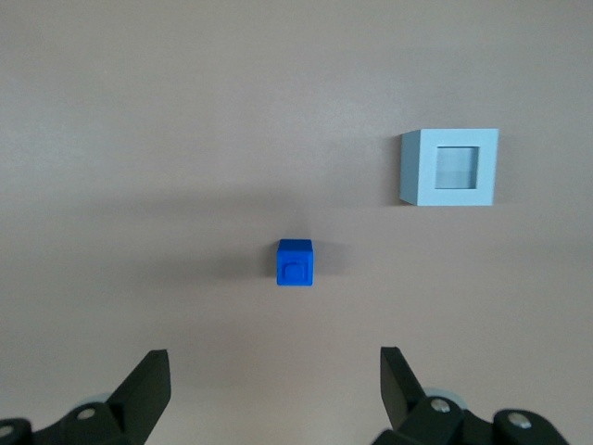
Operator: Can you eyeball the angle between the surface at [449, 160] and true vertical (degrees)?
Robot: 87 deg
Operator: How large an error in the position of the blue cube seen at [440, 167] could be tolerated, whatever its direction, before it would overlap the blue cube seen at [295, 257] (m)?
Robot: 0.130 m
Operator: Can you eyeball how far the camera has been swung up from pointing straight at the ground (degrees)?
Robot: 10 deg
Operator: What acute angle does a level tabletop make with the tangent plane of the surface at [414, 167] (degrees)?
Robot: 87 deg
